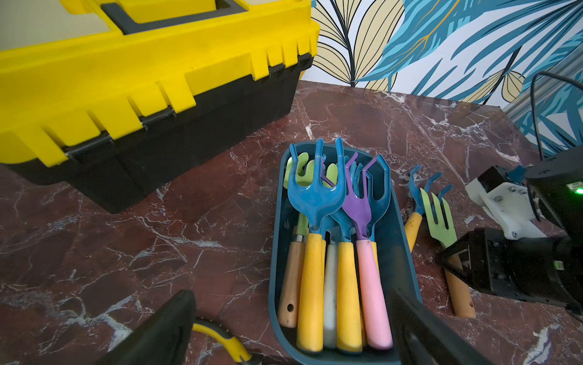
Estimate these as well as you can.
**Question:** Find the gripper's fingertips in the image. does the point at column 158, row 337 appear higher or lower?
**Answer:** lower

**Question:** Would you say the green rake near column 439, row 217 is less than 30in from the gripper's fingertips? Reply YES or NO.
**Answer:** YES

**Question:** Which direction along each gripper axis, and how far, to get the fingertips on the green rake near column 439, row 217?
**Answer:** right by 9.8in, down by 4.6in, forward by 8.5in

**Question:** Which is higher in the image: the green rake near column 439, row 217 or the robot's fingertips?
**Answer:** the green rake near column 439, row 217

